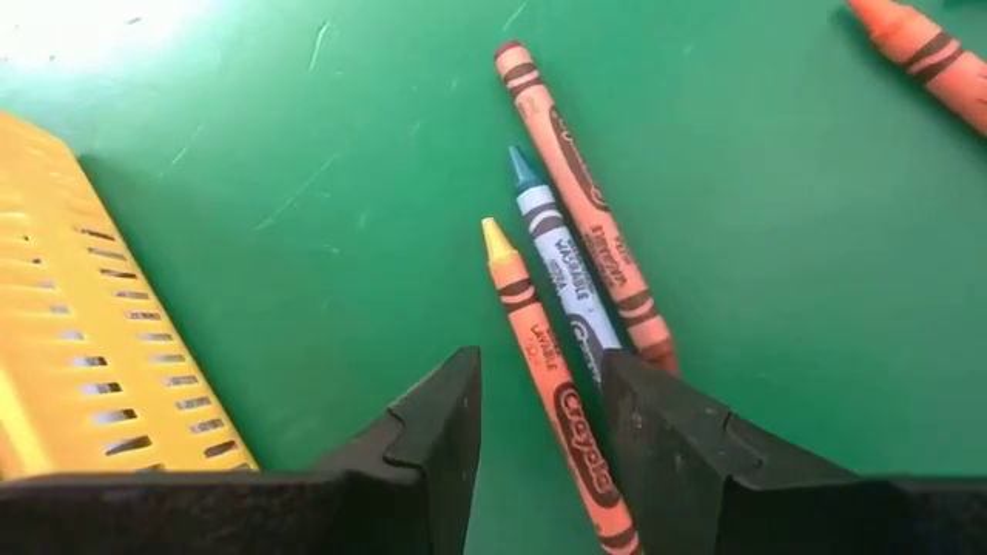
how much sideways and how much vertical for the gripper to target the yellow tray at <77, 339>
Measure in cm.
left 10.3 and up 0.6
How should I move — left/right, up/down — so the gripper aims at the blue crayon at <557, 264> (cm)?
right 0.3 and up 2.0
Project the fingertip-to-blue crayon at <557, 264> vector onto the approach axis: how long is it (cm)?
1.2
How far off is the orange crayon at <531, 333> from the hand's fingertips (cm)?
1.0
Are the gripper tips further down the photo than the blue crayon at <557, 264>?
yes
